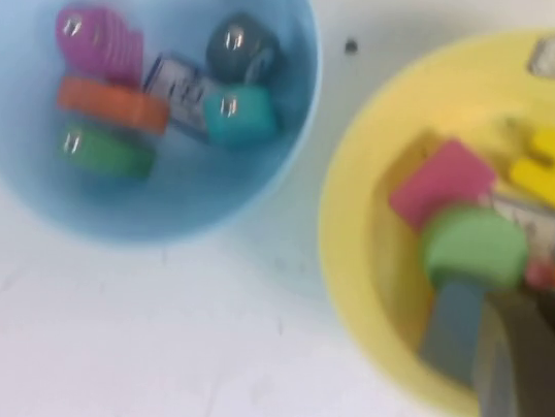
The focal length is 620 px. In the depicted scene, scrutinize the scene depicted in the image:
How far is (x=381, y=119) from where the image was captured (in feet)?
0.642

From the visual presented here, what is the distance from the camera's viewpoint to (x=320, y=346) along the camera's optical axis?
231 mm

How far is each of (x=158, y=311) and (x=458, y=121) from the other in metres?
0.134

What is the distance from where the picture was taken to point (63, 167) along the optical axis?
0.233m

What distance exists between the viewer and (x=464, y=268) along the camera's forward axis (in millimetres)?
201

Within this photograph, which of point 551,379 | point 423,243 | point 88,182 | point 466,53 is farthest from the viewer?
point 88,182

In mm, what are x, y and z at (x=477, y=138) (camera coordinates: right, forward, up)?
(70, 220, 25)

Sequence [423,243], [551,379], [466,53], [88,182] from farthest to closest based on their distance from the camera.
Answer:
[88,182] → [423,243] → [466,53] → [551,379]

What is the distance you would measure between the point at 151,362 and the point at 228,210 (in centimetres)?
8.1

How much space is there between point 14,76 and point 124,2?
0.164ft

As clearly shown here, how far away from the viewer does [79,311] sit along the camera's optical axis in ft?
0.830

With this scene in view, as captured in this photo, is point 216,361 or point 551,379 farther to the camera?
point 216,361

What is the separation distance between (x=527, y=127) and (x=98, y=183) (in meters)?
0.158

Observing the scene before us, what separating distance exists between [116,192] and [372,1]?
0.120 m

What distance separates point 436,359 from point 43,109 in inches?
6.51

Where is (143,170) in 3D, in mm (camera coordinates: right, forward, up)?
(-51, 239, 14)

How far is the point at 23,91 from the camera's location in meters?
0.230

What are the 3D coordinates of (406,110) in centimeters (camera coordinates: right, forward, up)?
(4.2, 20.3, 3.2)

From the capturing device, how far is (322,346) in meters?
0.231

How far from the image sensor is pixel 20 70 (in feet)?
0.753

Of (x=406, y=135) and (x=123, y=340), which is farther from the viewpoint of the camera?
(x=123, y=340)

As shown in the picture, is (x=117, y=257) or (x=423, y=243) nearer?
(x=423, y=243)

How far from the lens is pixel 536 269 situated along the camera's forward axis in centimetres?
20.3
